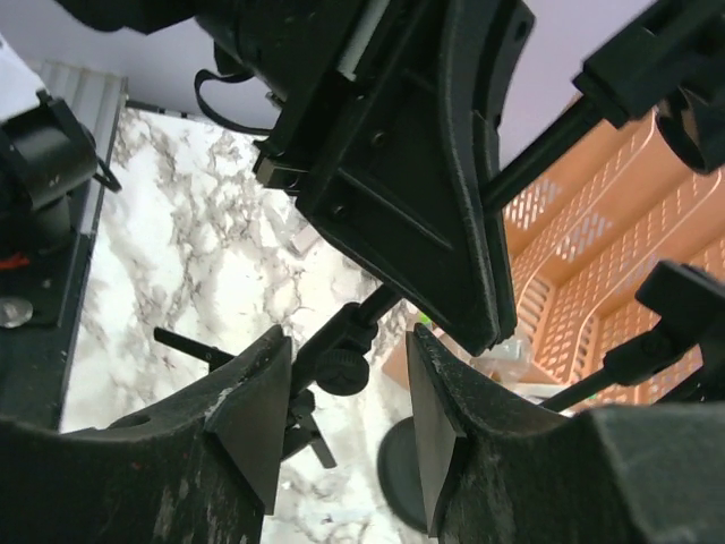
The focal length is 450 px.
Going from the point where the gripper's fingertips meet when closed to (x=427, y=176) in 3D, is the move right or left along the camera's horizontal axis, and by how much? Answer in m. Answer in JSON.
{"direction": "right", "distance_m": 0.027}

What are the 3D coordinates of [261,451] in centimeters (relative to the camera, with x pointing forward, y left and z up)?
(9.9, 2.3, -3.9)

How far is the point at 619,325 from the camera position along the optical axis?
2.034 feet

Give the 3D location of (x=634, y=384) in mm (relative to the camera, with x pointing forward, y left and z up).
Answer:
(254, -156, -63)

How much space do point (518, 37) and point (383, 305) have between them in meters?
0.110

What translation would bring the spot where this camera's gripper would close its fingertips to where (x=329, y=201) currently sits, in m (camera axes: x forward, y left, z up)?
(0.014, 0.008, 0.047)

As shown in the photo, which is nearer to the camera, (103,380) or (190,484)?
(190,484)

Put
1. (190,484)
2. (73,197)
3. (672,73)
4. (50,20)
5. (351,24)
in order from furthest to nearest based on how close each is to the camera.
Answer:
(50,20)
(73,197)
(351,24)
(672,73)
(190,484)

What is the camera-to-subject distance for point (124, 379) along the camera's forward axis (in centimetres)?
38.4

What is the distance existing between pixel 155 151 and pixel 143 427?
0.570m

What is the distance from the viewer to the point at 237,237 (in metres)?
0.522

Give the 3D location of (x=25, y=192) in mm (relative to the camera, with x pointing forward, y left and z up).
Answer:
(329, 256, 62)

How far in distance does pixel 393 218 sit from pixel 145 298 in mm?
359

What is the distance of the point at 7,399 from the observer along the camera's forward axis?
13.51 inches

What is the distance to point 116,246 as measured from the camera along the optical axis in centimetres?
45.6

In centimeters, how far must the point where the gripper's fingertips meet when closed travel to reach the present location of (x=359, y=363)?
3.5

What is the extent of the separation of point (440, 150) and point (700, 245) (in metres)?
0.561

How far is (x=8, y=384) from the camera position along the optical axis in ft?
1.145

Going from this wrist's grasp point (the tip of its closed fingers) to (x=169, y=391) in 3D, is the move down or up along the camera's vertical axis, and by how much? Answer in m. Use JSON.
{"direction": "down", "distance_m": 0.084}

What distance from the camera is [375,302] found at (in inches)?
7.12

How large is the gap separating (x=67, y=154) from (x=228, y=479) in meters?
0.367

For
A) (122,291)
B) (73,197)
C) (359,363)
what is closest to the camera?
(359,363)

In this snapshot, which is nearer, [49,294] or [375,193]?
[375,193]

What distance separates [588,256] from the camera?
63.0 centimetres

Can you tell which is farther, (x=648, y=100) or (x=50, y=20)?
(x=50, y=20)

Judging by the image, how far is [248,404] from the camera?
0.090m

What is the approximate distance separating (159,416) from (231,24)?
16.9cm
